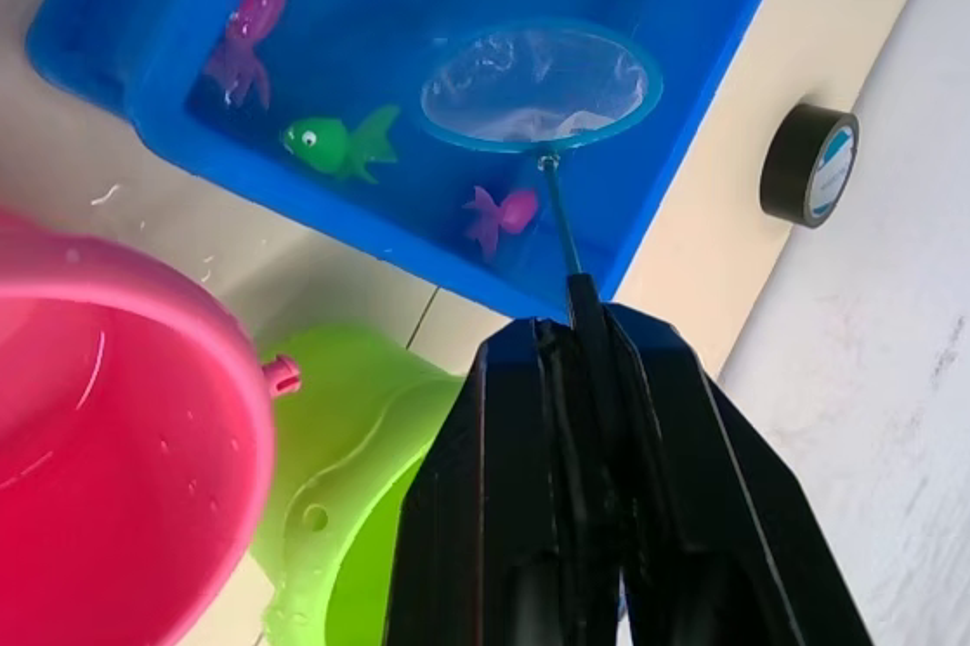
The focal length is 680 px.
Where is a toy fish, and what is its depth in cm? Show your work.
Position in the image: (514, 214)
Opposite edges: (467, 237), (520, 190)
Apparent span = sqrt((520 - 467)^2 + (237 - 190)^2) = 71 px
Real span: about 2.8 cm
Depth = focal length * real span / apparent span = 680 * 2.8 / 71 = 26.8 cm
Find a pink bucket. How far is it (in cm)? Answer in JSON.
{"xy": [124, 419], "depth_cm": 17.9}
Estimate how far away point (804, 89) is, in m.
0.501
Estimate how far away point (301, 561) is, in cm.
19.2
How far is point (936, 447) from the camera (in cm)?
57.8
